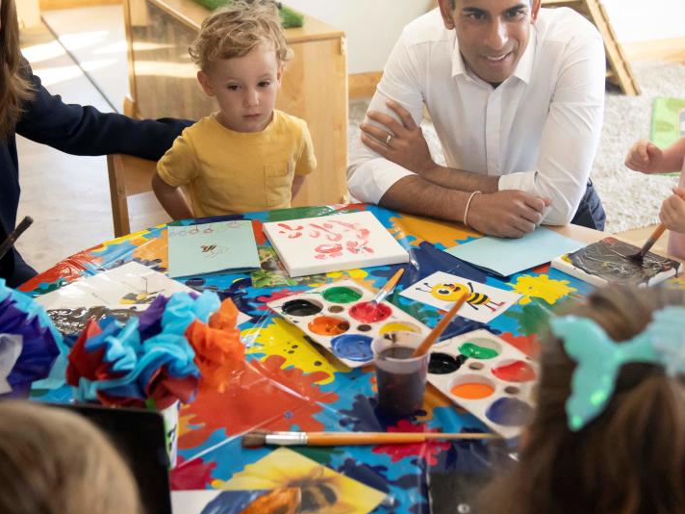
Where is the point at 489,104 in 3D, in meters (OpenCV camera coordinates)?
(0.33, -0.34, 2.15)

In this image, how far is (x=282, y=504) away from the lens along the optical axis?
1.08 metres

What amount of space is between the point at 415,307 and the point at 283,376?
282mm

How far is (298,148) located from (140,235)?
0.50 meters

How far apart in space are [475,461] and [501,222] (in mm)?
696

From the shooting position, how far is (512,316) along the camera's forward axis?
4.91 ft

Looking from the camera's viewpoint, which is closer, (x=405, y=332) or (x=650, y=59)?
(x=405, y=332)

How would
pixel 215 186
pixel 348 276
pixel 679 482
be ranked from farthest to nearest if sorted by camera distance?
pixel 215 186
pixel 348 276
pixel 679 482

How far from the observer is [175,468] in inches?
46.0

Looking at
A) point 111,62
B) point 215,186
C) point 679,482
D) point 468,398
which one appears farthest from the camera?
point 111,62

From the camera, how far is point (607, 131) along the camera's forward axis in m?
4.52

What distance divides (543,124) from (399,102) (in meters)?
0.34

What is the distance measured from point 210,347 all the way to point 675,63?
530cm

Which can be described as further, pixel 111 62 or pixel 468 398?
pixel 111 62

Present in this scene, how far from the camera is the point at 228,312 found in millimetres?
1189

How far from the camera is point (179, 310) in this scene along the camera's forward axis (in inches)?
45.3

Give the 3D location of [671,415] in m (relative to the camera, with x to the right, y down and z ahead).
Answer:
(0.26, 0.12, 0.75)

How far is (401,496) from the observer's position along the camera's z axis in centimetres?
111

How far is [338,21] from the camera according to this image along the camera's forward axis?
5.02 m

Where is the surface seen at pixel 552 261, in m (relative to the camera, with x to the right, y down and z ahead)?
(0.37, 0.01, 1.66)

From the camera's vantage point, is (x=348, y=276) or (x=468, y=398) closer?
(x=468, y=398)

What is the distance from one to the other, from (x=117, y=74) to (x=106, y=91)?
369 millimetres

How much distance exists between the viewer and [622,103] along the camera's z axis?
495cm
